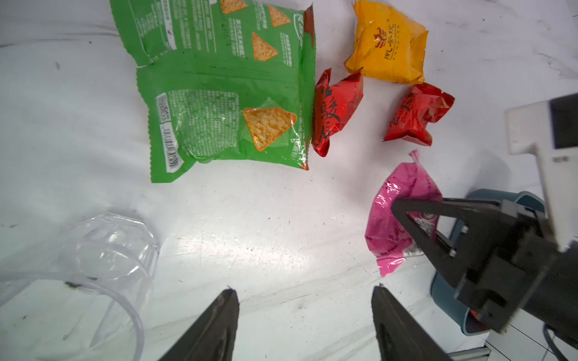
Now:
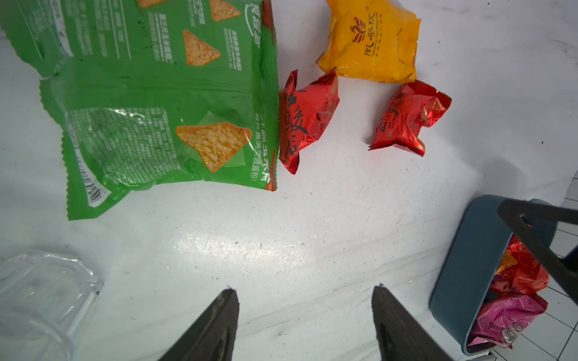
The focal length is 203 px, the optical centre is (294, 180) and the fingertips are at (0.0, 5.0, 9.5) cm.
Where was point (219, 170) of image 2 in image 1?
[265, 150]
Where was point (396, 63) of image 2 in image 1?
[409, 67]
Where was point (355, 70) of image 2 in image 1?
[376, 71]
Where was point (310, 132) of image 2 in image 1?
[341, 120]
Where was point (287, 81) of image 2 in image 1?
[320, 78]
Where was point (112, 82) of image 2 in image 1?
[203, 70]
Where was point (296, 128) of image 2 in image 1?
[330, 116]
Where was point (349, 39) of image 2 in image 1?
[372, 45]
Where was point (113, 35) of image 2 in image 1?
[205, 34]
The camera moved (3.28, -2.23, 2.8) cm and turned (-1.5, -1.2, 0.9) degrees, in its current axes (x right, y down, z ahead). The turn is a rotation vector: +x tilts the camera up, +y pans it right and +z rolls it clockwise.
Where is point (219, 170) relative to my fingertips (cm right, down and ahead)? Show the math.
Match in image 1: (265, 150)
Lens distortion: small
Without the rotation = (265, 150) rotated by (1.5, 1.2, -0.9) degrees = (269, 145)
Shift in x = 269 − 219 = 50 px
Pixels from centre = 269 − 294 = -25 px
Depth = (focal length × move right − pixels from centre × move ahead) / shift = (203 × 3.28 − (-25) × 2.8) / 50 = (665.84 − (-70)) / 50 = 735.84 / 50 = 14.7 cm
Right of the camera = (x − centre x) × depth / focal length = (219 − 294) × 14.7 / 203 = -5.4 cm
Down from the camera = (y − centre y) × depth / focal length = (170 − 180) × 14.7 / 203 = -0.7 cm
From the fingertips = (right, down, depth) − fingertips = (-5.4, -0.7, 14.7) − (0.0, 5.0, 9.5) = (-5.4, -5.7, 5.2) cm
Is that point where the fingertips would close? no
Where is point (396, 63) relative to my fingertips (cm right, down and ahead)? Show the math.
Match in image 1: (409, 67)
Lens distortion: small
Without the rotation = (409, 67) rotated by (1.5, 1.2, -0.9) degrees = (415, 57)
Shift in x = 415 − 396 = 19 px
Pixels from centre = 415 − 294 = 121 px
Depth = (focal length × move right − pixels from centre × move ahead) / shift = (203 × 3.28 − 121 × 2.8) / 19 = (665.84 − 338.8) / 19 = 327.04 / 19 = 17.2 cm
Right of the camera ≈ 8.6 cm
Down from the camera ≈ -9.3 cm
From the fingertips = (right, down, depth) − fingertips = (8.6, -9.3, 17.2) − (0.0, 5.0, 9.5) = (8.6, -14.3, 7.7) cm
Is that point where the fingertips would close? no
